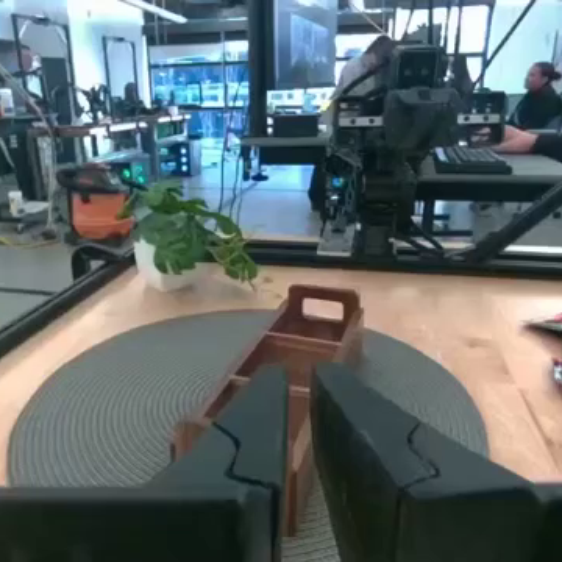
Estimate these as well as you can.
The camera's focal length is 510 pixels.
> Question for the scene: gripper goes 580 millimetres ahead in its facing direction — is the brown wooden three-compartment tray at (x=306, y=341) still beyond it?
No
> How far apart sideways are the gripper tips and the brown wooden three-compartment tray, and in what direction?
40 millimetres to the right
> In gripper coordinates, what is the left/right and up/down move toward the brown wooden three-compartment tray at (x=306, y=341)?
40 millimetres to the right; 135 millimetres down
